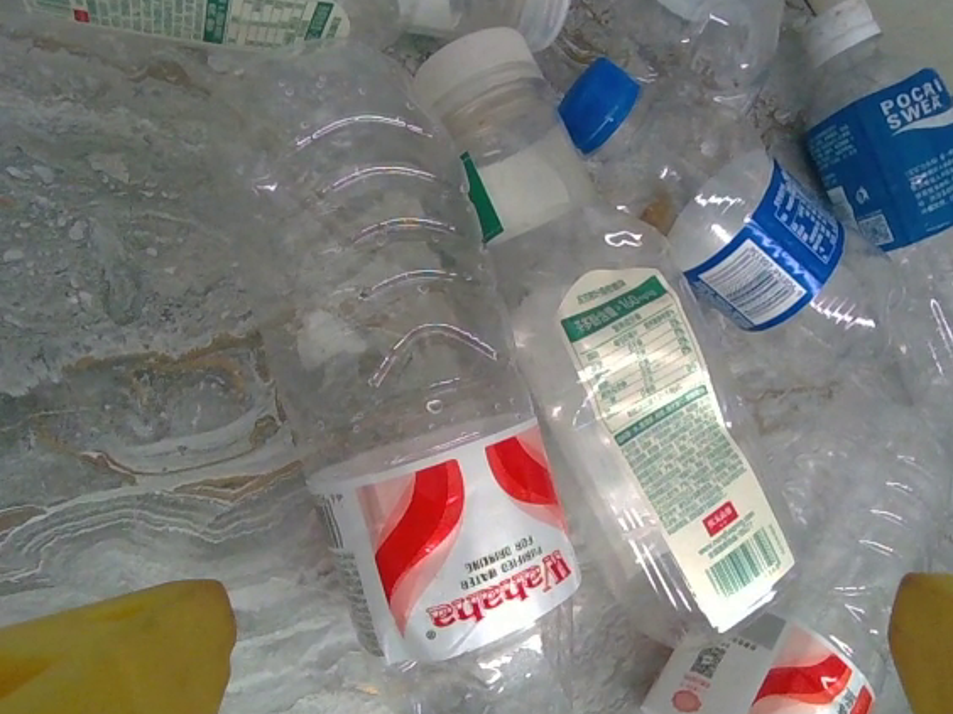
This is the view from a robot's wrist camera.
Prompt: Say whether I should move up or down, in my camera's view, to point at the dark blue label at column 896, row 162.
a) down b) up
Response: b

Prompt: Sideways, where's the dark blue label at column 896, row 162 compared to the fingertips?
a) 5.9 inches left b) 5.9 inches right
Response: b

Prompt: to reach the red-printed bottle at column 402, row 394 do the jaws go right?
a) Yes b) No
Response: b

Prompt: Approach-axis distance from fingertips to the dark blue label at column 896, row 162, please.
a) 9.3 inches b) 14.0 inches
Response: a

Prompt: Does the TCP fall short of the red-printed bottle at column 402, row 394 after 4 inches along its heading?
a) No b) Yes
Response: a

